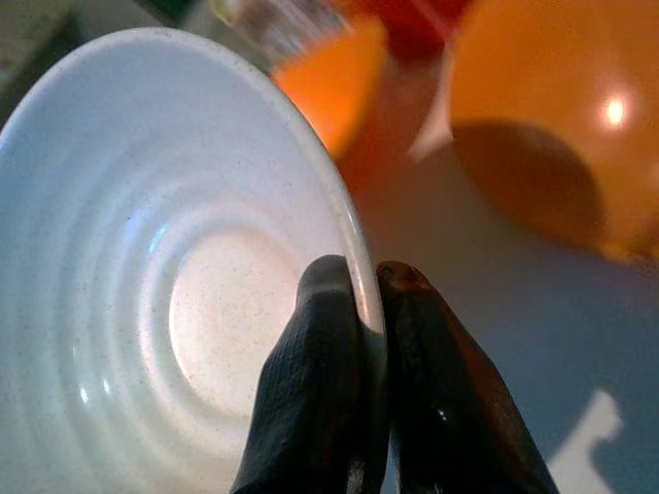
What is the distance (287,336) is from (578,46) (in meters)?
0.218

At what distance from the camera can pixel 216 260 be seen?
0.485 ft

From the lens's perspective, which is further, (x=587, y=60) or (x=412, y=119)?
(x=412, y=119)

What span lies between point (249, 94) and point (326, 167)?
0.102 ft

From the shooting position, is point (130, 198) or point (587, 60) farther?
point (587, 60)

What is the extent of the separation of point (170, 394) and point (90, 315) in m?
0.045

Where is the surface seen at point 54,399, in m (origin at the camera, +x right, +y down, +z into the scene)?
(-0.102, 0.058, 0.155)

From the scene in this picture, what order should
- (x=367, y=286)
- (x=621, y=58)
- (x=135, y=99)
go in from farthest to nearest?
(x=621, y=58)
(x=135, y=99)
(x=367, y=286)

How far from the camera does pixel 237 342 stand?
0.141 metres

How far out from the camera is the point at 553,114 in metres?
0.202

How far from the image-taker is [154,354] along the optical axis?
159 mm

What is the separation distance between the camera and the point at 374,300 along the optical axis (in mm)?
72

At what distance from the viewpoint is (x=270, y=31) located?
1.301 ft

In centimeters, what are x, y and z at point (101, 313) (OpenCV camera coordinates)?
(-8.9, 2.7, 16.3)

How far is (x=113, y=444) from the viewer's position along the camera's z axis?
151mm

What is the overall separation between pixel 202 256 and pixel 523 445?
4.76 inches

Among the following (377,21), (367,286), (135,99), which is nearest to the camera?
(367,286)

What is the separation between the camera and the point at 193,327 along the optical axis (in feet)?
0.499

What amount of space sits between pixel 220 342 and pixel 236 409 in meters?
0.023

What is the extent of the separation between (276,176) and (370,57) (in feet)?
0.539

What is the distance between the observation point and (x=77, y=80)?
0.405ft

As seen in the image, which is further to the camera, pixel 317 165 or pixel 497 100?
pixel 497 100

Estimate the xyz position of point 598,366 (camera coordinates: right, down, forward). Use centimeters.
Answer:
(9.9, 4.6, 15.5)
